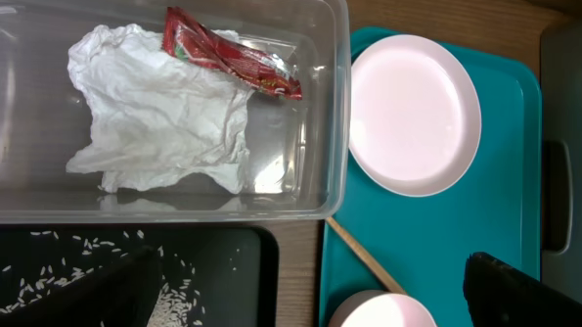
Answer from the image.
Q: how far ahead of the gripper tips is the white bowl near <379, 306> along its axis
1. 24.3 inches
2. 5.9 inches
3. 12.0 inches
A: 2. 5.9 inches
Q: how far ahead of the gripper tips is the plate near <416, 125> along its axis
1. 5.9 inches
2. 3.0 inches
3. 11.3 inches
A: 3. 11.3 inches
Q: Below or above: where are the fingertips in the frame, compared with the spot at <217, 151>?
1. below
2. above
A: 1. below
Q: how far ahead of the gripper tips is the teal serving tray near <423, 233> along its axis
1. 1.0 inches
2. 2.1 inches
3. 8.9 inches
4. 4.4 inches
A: 3. 8.9 inches
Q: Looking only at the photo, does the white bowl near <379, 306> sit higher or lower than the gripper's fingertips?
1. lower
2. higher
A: 1. lower
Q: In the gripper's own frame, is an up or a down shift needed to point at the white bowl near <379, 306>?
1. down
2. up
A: 1. down
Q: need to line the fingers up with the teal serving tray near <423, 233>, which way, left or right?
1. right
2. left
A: 1. right
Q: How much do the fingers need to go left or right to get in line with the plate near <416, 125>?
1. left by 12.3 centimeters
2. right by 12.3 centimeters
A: 2. right by 12.3 centimeters
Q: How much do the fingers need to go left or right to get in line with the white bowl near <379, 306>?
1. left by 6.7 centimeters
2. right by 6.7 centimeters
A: 2. right by 6.7 centimeters
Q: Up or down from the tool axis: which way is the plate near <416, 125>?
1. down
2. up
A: 1. down
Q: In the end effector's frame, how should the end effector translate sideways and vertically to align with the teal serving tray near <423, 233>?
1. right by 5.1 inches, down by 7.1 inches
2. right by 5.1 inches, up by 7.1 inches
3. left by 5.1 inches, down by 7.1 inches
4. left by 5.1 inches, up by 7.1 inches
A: 1. right by 5.1 inches, down by 7.1 inches
